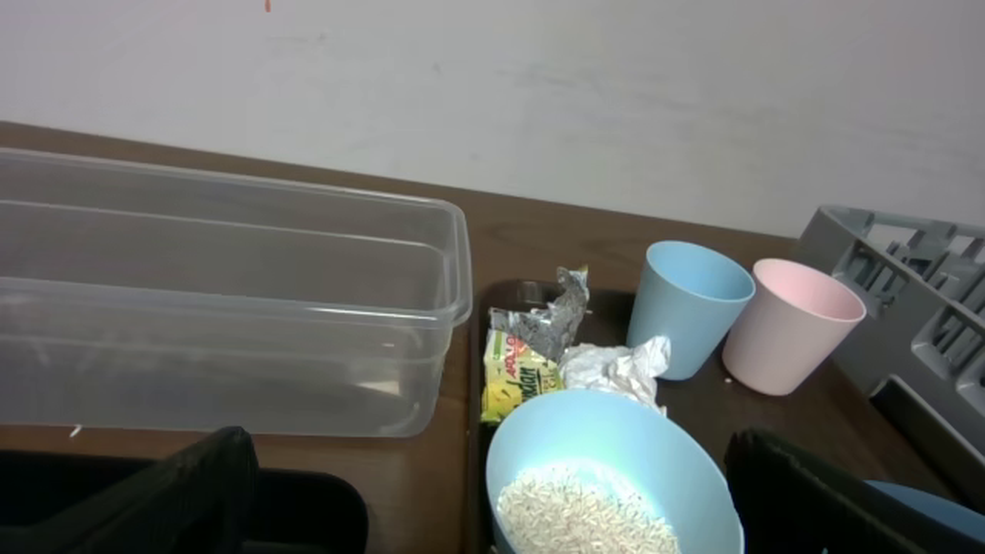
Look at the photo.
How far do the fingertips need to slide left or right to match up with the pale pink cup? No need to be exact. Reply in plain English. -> 21 cm right to line up with the pale pink cup.
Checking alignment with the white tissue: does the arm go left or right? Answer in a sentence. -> The answer is right.
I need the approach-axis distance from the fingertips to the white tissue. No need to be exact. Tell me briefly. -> About 20 cm, forward only.
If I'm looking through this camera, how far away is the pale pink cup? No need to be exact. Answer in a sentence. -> The camera is 33 cm from the pale pink cup.
